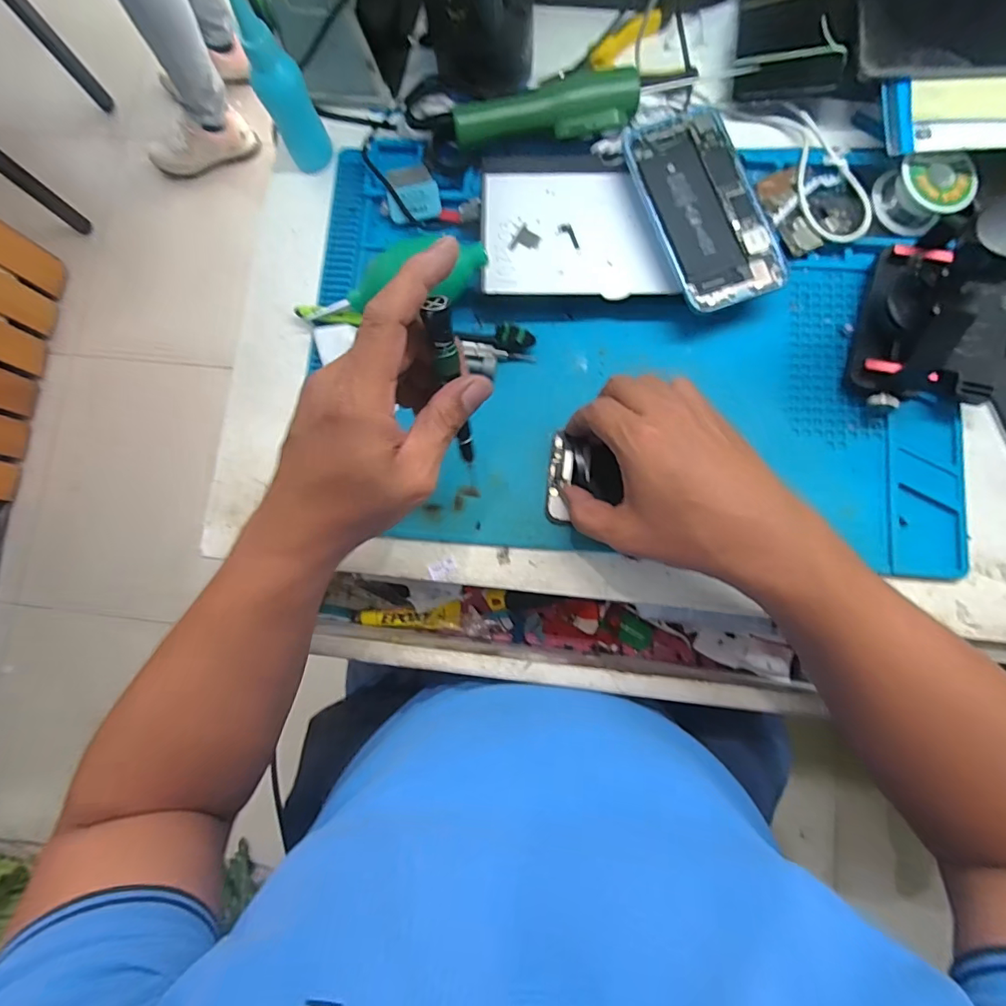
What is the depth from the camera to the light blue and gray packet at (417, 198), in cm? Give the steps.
Edges: (406, 166), (406, 224)
Physical size across the line of sight ≈ 4.6 cm
Apparent size = 224 - 166 = 58 px
Focal length ≈ 500 px
Depth = focal length · physical size / apparent size = 500 · 4.6 / 58 = 39.7 cm
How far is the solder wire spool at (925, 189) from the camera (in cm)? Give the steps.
Edges: (875, 219), (972, 161)
Physical size across the line of sight ≈ 8.1 cm
Apparent size = √((972 - 875)² + (219 - 161)²) = 113 px
Depth = focal length · physical size / apparent size = 500 · 8.1 / 113 = 35.8 cm
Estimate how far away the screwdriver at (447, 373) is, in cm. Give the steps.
Edges: (432, 296), (473, 494)
Physical size across the line of sight ≈ 11.9 cm
Apparent size = √((473 - 432)² + (494 - 296)²) = 202 px
Depth = focal length · physical size / apparent size = 500 · 11.9 / 202 = 29.5 cm
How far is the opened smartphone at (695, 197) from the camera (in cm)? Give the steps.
Edges: (660, 118), (746, 300)
Physical size across the line of sight ≈ 14.4 cm
Apparent size = √((746 - 660)² + (300 - 118)²) = 201 px
Depth = focal length · physical size / apparent size = 500 · 14.4 / 201 = 35.8 cm
